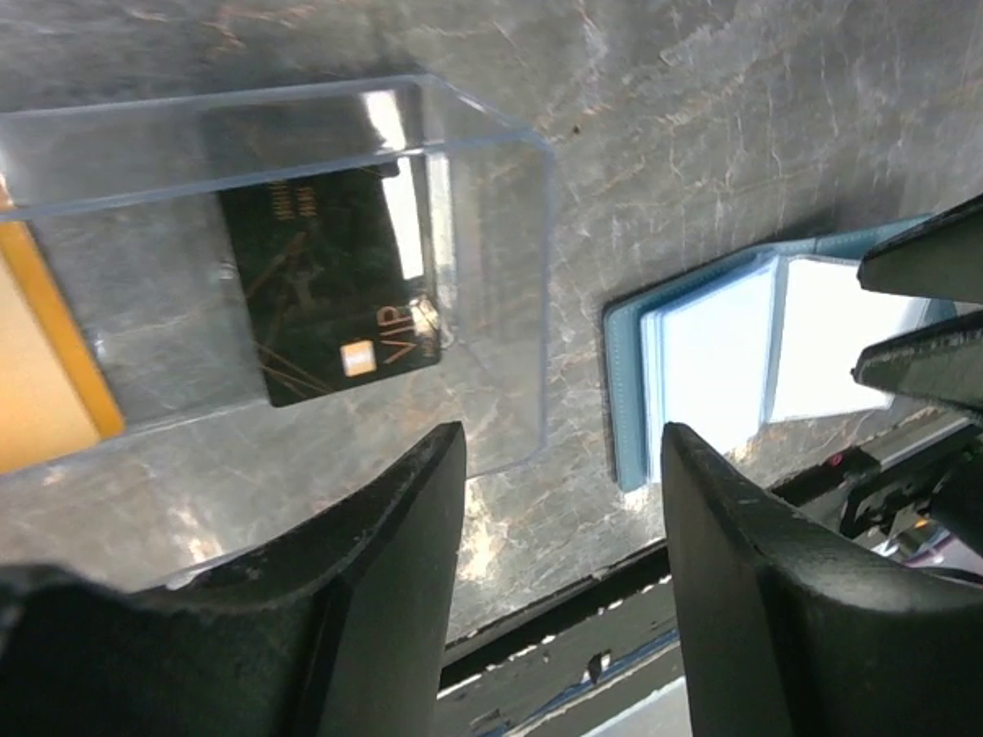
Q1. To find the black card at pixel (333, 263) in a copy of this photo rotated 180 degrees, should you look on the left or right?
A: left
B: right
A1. B: right

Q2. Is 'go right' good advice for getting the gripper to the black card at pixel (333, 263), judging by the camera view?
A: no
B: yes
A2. A: no

